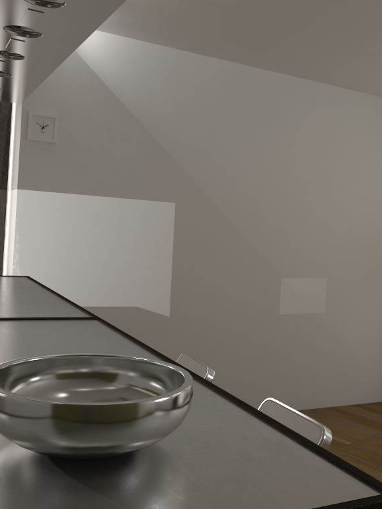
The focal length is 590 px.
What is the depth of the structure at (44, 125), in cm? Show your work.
Endpoints: (43, 113), (43, 141)
Physical size ≈ 18.1 cm
Size in the image = 141 − 113 = 28 px
Distance from the camera = focal length × physical size ÷ size in the image = 590 × 18.1 ÷ 28 = 381.4 cm
